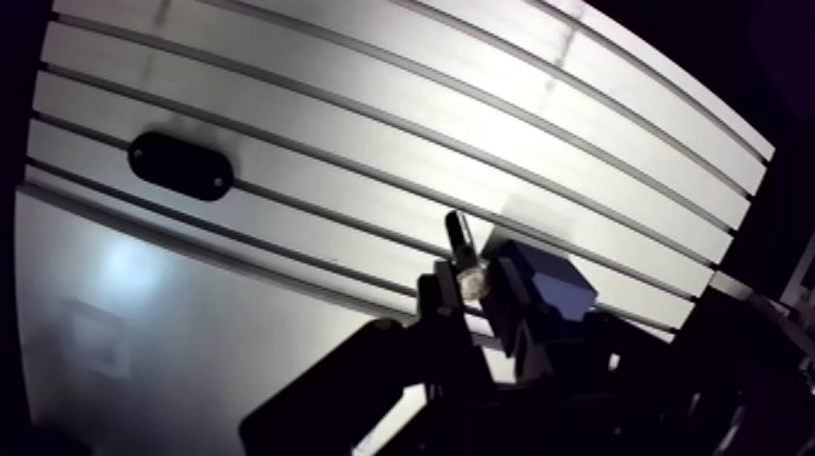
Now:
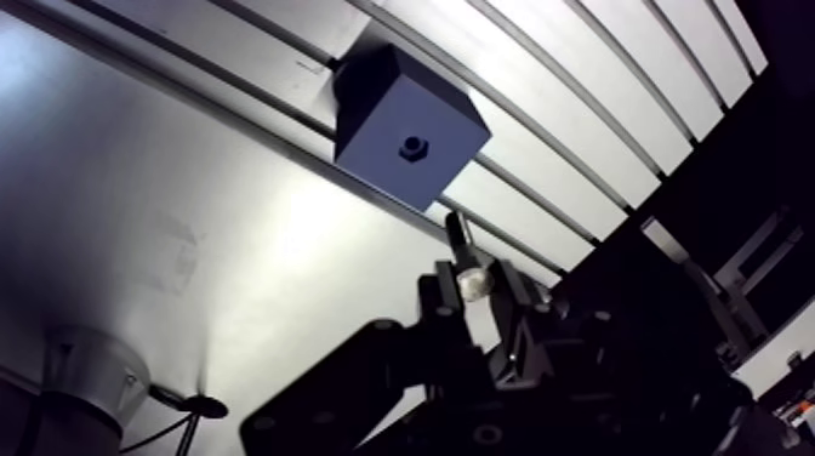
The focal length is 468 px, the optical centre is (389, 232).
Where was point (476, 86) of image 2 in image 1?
[573, 252]
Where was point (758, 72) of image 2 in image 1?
[769, 158]
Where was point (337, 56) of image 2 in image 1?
hidden
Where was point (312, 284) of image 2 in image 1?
hidden
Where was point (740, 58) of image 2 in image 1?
[752, 155]
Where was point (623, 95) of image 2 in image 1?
[674, 220]
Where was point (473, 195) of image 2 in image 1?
hidden
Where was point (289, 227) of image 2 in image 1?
hidden
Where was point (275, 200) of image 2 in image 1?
hidden
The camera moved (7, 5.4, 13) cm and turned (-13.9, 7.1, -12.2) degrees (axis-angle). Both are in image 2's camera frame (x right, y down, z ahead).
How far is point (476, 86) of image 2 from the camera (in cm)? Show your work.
Same point in image 1: (573, 252)
Lens distortion: too large to triangulate
Depth ≈ 35.2 cm
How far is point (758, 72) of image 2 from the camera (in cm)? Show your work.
Same point in image 1: (769, 158)
Lens distortion: too large to triangulate
Depth ≈ 33.5 cm
